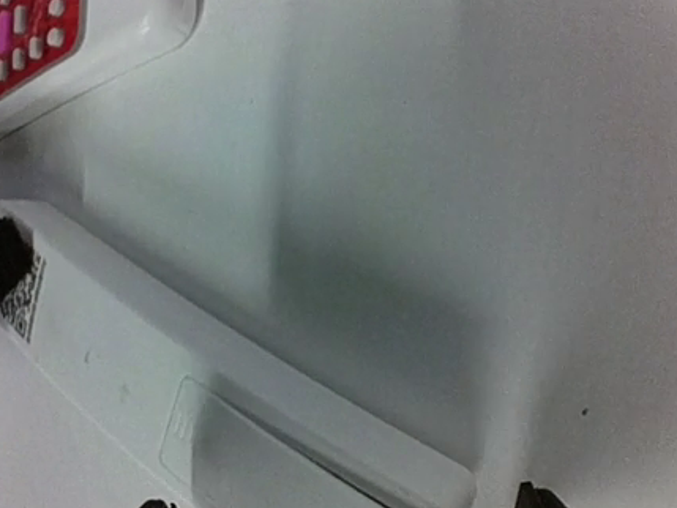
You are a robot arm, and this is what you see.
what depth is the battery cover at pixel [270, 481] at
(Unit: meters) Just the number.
0.096
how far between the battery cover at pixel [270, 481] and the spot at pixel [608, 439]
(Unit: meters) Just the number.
0.065
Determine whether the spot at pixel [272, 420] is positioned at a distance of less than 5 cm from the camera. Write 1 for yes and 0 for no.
0
